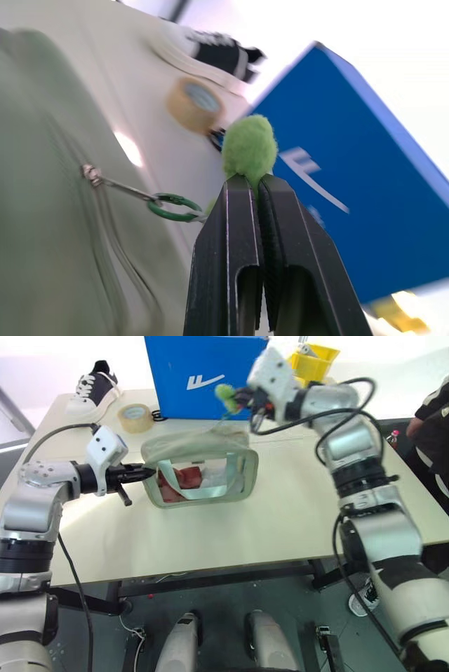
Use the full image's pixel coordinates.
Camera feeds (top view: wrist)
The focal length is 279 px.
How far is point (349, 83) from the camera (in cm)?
30.4
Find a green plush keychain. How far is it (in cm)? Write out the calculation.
Position in the image: (249, 146)
Edge pixels: (234, 175), (268, 120)
Apparent size = sqrt((268 - 234)^2 + (175 - 120)^2) = 65 px
True size: about 2.2 cm
Distance from the camera = focal length * true size / apparent size = 279 * 2.2 / 65 = 9.4 cm
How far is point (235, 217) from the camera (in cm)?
6.6
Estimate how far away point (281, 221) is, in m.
0.07
